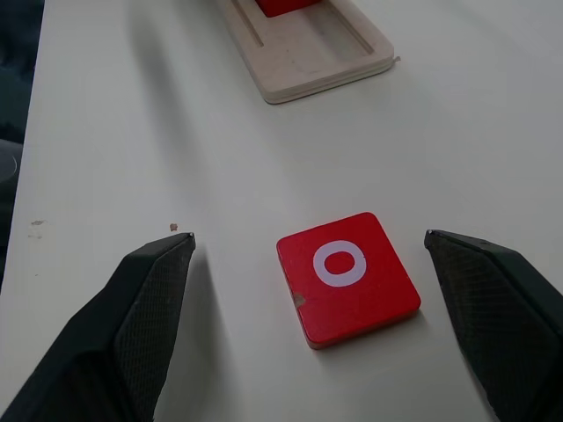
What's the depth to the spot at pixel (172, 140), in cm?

Around 15.3 centimeters

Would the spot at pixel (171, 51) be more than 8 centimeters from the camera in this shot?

Yep

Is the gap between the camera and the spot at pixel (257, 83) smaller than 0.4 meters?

Yep

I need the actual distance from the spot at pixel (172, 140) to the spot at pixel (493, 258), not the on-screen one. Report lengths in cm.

Around 12.9 centimeters

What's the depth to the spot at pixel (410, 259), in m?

Around 0.110 meters

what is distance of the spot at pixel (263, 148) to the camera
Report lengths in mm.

Around 146 millimeters

